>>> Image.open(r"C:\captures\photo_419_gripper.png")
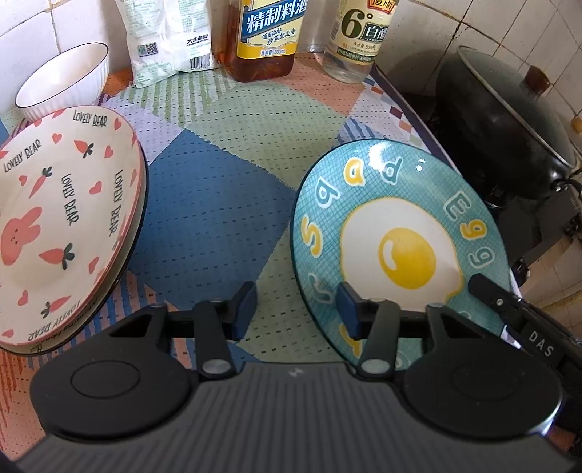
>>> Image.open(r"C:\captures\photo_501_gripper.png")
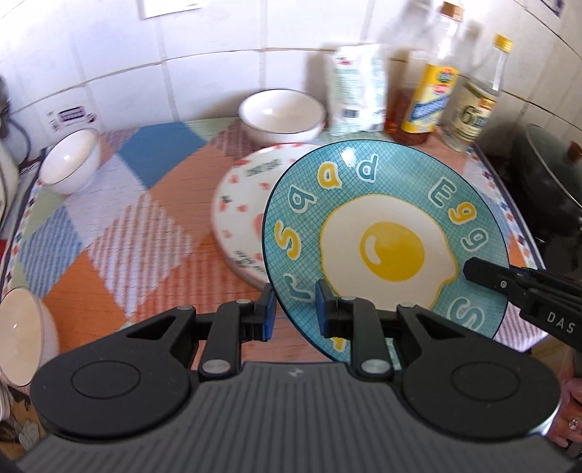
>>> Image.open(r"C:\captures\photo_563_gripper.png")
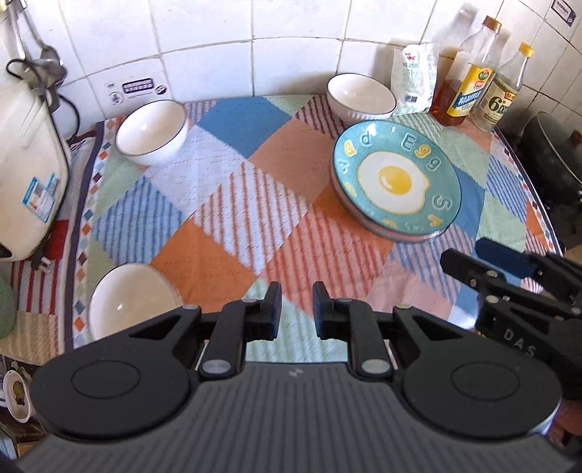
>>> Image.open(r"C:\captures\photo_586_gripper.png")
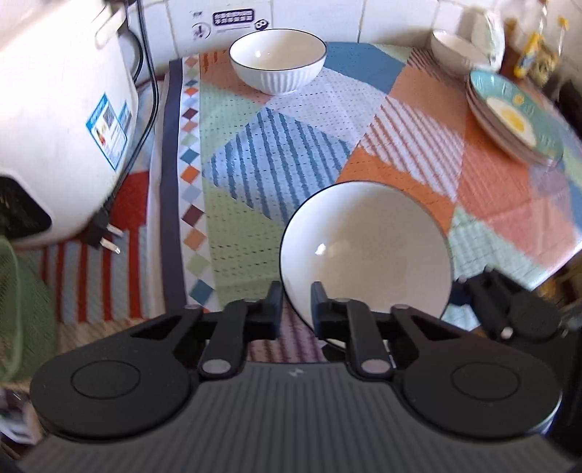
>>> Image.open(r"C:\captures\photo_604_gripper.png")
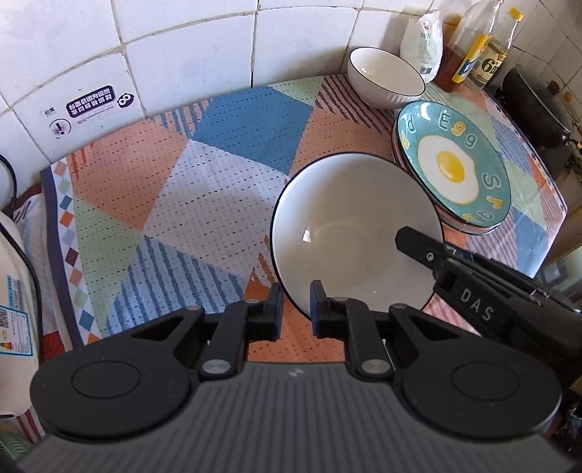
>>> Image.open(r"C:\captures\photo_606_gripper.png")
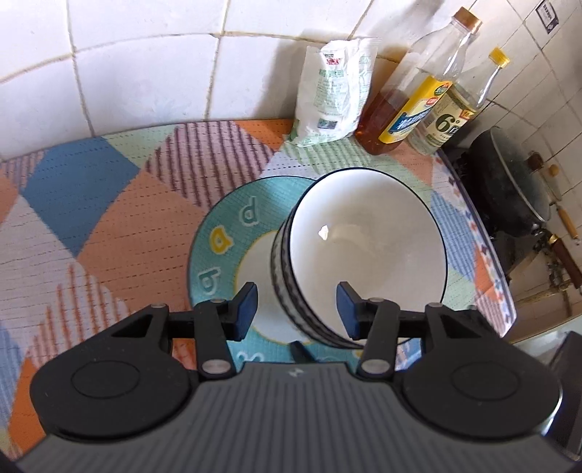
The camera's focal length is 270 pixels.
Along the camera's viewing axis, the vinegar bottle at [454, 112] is 361 mm out.
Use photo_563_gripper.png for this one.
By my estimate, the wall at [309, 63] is 420 mm from the camera.
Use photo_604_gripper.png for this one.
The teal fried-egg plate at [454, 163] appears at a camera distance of 328 mm.
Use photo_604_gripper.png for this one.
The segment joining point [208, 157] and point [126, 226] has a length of 123 mm.
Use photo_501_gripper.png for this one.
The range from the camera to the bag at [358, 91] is 364 mm.
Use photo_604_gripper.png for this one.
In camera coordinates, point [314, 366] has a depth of 61 mm.
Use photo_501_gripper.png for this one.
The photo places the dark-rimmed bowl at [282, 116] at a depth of 402 mm.
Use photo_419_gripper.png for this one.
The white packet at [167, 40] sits 208 mm from the camera.
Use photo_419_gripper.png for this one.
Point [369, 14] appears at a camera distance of 228 mm.
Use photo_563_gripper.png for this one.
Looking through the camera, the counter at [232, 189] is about 378 mm away.
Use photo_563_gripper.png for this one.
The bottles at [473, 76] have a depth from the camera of 366 mm.
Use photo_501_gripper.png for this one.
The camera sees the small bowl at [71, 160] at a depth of 333 mm.
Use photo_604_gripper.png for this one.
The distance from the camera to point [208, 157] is 297 mm.
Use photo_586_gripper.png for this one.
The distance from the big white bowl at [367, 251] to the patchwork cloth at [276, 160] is 137 mm.
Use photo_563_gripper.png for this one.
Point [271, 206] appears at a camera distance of 370 mm.
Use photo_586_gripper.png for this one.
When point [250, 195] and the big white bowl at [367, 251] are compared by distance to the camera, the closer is the big white bowl at [367, 251].
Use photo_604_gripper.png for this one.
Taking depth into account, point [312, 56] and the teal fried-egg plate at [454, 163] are 255 mm apart.
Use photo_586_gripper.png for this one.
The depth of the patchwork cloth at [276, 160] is 274 mm.
